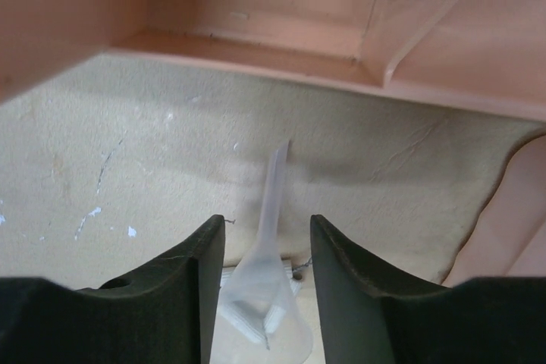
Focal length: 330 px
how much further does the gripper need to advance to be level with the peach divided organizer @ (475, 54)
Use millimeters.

22 mm along the approach axis.

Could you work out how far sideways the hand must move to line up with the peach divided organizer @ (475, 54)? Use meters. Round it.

Should be 0.07 m right.

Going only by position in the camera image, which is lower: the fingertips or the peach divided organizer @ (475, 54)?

In the camera image, the fingertips appear lower than the peach divided organizer @ (475, 54).

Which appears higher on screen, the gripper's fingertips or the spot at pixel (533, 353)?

In the photo, the gripper's fingertips appear higher than the spot at pixel (533, 353).

